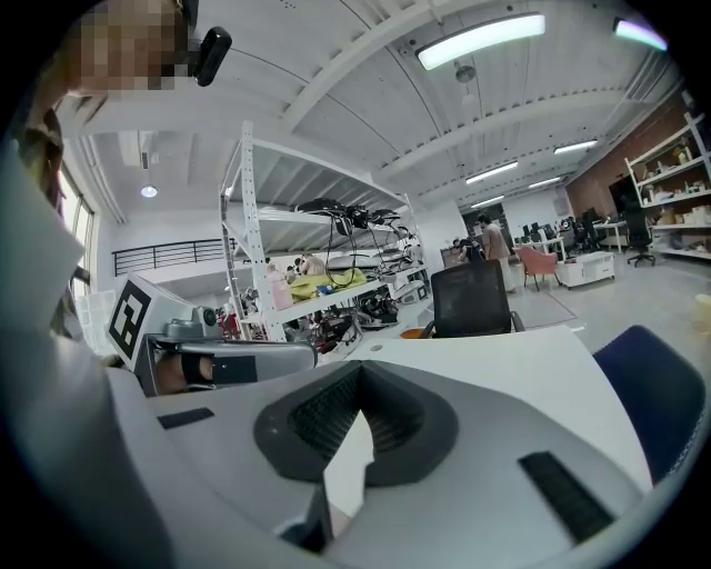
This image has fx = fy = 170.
How long would a straight line from point (298, 199) to point (271, 288) be? [meters] ~1.03 m
What's the depth of point (428, 171) in this frame? [meters] Its depth is about 3.14 m.
From point (399, 152), how far is point (428, 171)? [meters] ~1.11 m
